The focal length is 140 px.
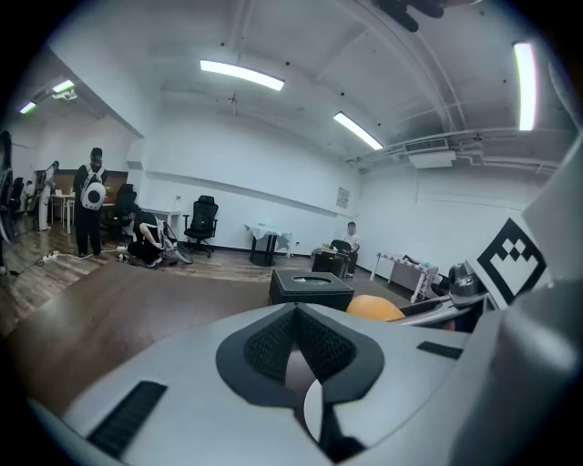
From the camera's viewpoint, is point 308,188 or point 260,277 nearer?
point 260,277

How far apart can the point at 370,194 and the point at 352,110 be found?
2.52 meters

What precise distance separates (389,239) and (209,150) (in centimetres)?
494.9

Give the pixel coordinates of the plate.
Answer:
(312, 410)

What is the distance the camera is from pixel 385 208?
346.1 centimetres

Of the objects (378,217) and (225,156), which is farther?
(378,217)

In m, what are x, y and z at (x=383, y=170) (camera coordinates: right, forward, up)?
(2.715, 3.539, 1.924)

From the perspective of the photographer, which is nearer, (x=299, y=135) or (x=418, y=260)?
(x=418, y=260)

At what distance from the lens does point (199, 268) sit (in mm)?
1948

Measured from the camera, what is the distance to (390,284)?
9.544ft

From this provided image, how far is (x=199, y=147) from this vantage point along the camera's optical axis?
2406 millimetres

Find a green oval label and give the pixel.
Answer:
(311, 280)

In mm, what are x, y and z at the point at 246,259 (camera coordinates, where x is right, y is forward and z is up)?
(-1014, 2798, -552)

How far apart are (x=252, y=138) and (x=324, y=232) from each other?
3.21m

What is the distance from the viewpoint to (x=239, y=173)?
9.432 ft

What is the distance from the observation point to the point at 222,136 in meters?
2.54

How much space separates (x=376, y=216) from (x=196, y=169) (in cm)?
482.1

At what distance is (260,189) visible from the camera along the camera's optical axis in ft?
10.30

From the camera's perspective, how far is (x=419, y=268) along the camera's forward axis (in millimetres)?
1759

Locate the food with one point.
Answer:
(375, 308)
